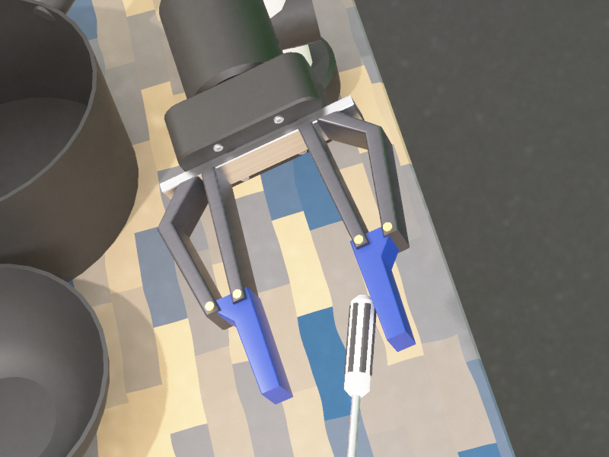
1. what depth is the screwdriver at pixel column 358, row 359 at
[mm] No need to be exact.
In camera coordinates, the screwdriver at pixel column 358, row 359 has a depth of 607 millimeters.
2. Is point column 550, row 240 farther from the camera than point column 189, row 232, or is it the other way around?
Between point column 550, row 240 and point column 189, row 232, the object deeper in the scene is point column 550, row 240.
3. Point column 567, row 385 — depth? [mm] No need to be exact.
The distance between the lens and point column 567, row 385 is 1536 millimeters.
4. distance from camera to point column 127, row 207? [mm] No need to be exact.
The picture puts point column 127, row 207 at a depth of 964 millimeters.
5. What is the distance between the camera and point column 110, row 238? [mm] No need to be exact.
The depth at point column 110, row 238 is 952 millimeters.
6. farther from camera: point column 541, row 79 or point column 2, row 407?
Comparing point column 541, row 79 with point column 2, row 407, the object at greater depth is point column 541, row 79.
